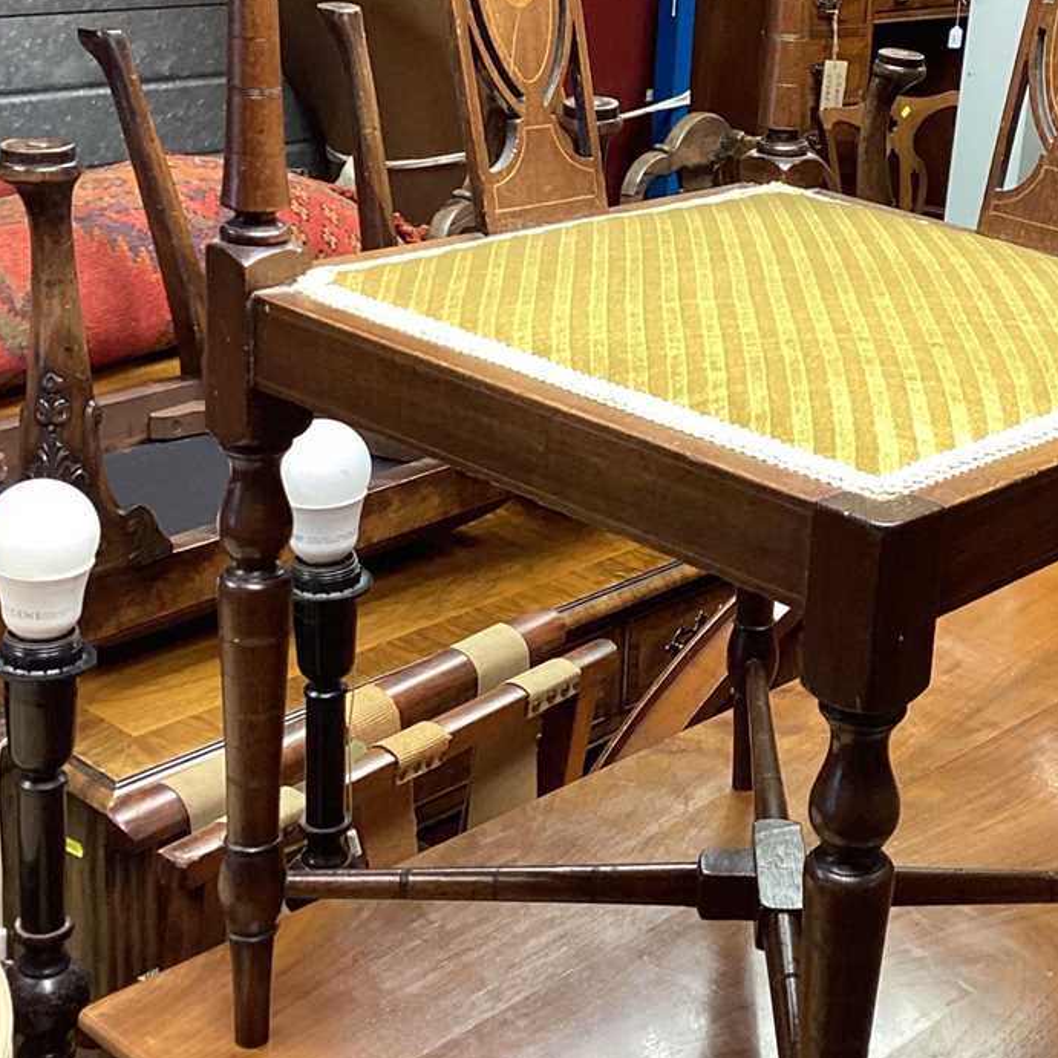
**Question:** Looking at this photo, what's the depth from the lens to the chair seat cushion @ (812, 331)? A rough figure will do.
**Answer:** Estimated at 155 cm.

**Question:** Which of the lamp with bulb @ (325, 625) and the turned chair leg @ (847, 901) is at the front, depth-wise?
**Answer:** The turned chair leg is nearer.

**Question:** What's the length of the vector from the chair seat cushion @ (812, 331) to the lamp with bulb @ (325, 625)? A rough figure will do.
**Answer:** approx 38 cm

